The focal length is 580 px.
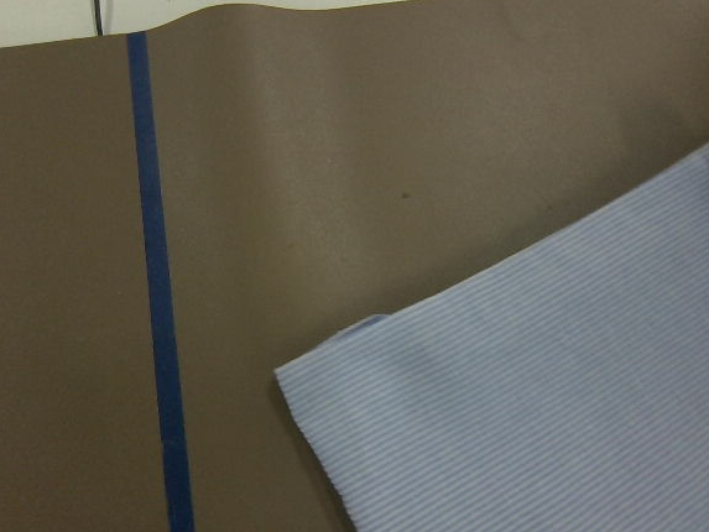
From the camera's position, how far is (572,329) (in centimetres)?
25.5

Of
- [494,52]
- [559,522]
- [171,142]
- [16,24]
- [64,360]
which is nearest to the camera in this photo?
[559,522]

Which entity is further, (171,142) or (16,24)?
(16,24)

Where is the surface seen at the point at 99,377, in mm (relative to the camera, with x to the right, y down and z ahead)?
(-110, 48, 249)

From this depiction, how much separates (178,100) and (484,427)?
0.216 metres

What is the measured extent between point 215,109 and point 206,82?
17 mm

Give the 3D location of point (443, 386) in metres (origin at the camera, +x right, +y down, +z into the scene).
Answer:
(0.038, 0.052, 0.245)

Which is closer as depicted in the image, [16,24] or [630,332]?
[630,332]

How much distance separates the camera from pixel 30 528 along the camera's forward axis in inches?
9.02

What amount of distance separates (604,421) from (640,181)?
12.6 cm

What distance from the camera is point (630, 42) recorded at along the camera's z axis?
31.9 cm

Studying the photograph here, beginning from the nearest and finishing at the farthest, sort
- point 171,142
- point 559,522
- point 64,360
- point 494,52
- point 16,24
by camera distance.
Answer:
point 559,522 → point 64,360 → point 171,142 → point 494,52 → point 16,24

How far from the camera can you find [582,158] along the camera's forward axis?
0.963 ft

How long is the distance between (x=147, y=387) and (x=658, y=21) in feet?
1.091

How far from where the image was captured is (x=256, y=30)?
0.310 meters

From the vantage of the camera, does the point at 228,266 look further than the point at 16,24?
No

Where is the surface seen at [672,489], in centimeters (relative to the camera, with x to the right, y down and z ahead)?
(13.2, 9.3, 23.4)

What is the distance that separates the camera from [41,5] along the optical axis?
429mm

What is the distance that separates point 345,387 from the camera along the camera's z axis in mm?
247

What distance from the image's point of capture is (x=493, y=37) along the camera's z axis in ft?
1.038

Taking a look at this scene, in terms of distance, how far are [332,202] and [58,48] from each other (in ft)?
0.543

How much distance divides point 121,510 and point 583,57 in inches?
12.46

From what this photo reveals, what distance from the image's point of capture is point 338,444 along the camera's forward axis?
0.793 ft
